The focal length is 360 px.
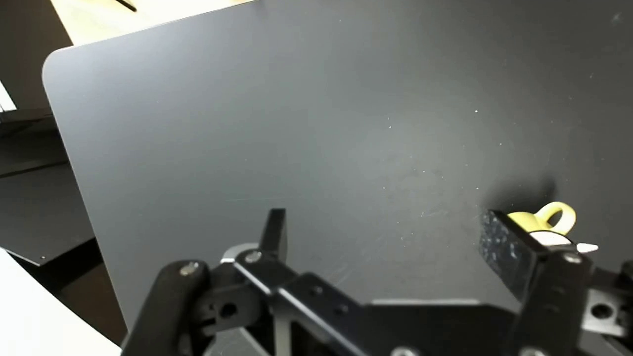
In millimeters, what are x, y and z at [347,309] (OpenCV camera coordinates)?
(7, 30, 85)

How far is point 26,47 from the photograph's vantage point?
1.278m

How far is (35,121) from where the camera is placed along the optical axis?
119.4 cm

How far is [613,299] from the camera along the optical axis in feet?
0.363

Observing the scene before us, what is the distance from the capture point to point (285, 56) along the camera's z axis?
0.544 m

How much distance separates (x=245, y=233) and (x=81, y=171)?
32.7cm

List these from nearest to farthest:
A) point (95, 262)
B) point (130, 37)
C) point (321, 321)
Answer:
point (321, 321)
point (130, 37)
point (95, 262)

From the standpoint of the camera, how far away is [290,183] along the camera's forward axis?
1.961 ft

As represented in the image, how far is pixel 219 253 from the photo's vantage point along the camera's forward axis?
659 mm

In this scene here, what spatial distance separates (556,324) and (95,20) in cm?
173.1

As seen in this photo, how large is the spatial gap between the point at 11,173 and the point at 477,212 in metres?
1.480

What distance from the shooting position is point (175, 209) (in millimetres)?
652

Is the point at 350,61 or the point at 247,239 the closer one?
the point at 350,61

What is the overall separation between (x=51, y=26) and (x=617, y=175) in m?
1.764

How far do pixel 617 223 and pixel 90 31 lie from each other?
171.8 cm

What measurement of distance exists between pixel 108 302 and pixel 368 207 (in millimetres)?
981

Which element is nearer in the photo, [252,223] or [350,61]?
[350,61]

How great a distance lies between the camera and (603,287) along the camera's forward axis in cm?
11.1

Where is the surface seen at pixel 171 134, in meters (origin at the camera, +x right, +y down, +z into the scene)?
(-0.247, -0.076, 0.613)

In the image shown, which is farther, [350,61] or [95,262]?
[95,262]

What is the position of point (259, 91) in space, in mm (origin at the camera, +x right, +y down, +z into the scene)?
(-91, -138, 566)

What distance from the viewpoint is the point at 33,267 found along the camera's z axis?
1.002 m

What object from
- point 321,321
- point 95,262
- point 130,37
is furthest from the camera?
point 95,262
